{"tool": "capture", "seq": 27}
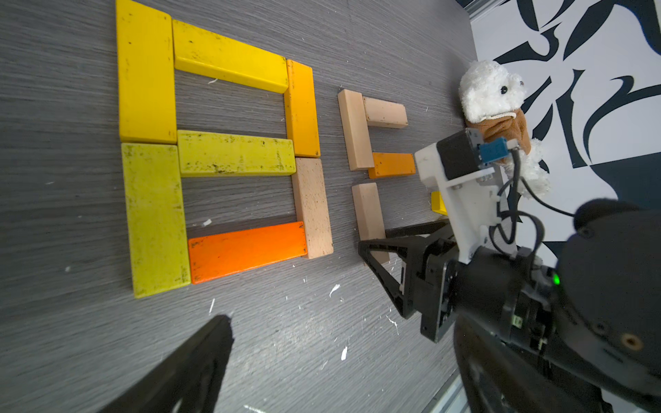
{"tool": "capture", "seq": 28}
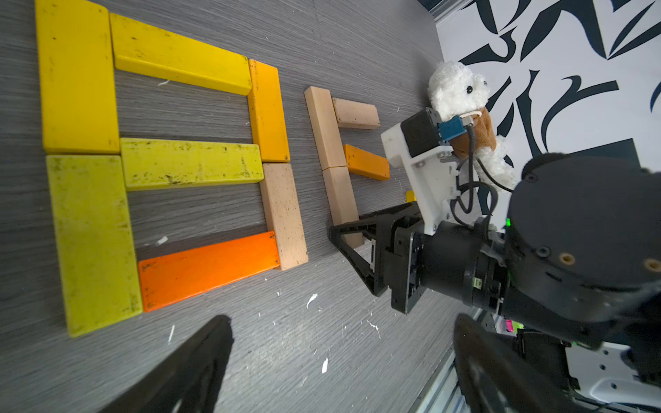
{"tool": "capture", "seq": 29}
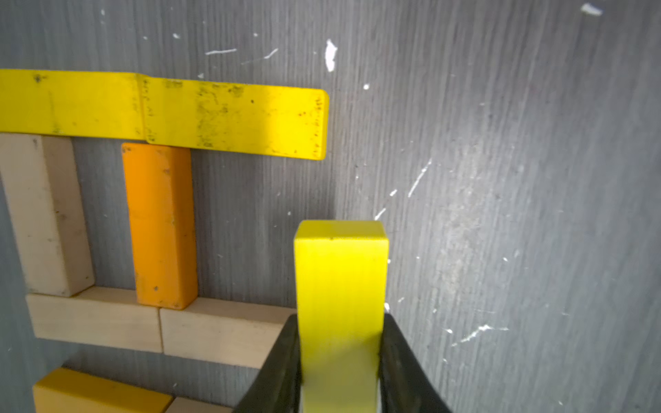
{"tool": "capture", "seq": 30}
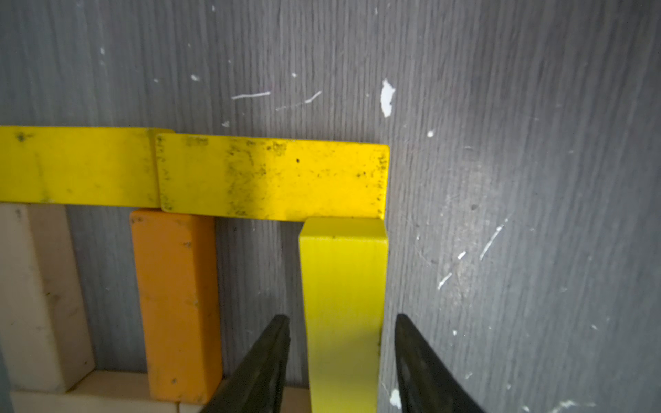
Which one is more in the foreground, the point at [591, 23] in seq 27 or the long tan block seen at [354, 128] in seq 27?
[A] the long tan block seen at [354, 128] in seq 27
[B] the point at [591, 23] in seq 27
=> [A]
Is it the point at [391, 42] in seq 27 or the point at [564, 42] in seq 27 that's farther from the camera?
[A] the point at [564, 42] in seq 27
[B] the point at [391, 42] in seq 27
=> [A]
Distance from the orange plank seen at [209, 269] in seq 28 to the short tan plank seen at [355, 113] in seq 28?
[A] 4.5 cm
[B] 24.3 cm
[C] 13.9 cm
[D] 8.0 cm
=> [B]
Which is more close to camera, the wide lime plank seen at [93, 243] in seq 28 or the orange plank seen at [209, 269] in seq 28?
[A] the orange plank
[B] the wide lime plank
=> [B]
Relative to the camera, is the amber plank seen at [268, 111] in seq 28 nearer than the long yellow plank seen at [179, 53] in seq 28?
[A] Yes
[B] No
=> [B]
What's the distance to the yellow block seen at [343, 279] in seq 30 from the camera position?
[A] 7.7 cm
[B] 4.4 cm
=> [A]
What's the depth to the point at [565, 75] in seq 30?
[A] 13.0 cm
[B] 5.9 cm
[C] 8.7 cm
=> [C]
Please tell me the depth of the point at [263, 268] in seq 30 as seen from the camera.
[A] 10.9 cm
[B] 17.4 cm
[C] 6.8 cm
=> [A]
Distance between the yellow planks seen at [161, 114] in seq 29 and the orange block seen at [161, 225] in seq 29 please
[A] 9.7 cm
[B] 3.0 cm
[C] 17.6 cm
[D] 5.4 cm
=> [D]
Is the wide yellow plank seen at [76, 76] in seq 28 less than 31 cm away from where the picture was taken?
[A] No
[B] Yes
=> [B]
